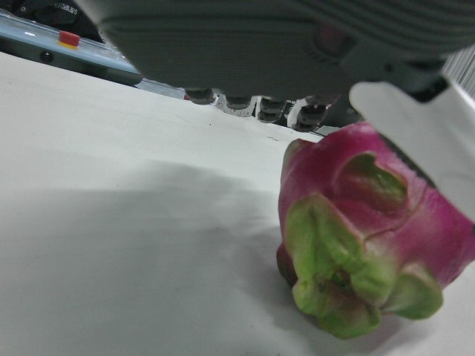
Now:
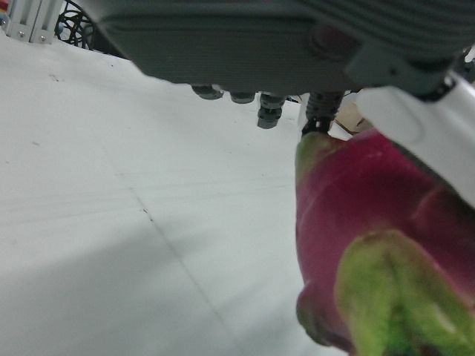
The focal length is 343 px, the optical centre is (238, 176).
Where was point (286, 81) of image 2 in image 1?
on the gripper
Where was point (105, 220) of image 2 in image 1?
hidden
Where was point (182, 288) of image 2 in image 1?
out of view
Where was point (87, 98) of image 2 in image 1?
hidden
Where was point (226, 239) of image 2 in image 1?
out of view
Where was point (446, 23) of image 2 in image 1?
on the gripper
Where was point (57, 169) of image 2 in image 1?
hidden
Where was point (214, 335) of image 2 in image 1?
out of view
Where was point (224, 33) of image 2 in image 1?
on the gripper
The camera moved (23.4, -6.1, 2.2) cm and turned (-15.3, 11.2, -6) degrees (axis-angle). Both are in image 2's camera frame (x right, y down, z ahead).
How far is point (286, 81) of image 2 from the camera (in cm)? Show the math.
Same point in image 1: it moves with the camera, so can't triangulate
Estimated depth ≈ 9.8 cm
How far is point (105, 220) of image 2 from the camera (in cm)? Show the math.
Same point in image 1: hidden, so can't triangulate
Estimated depth ≈ 35.3 cm
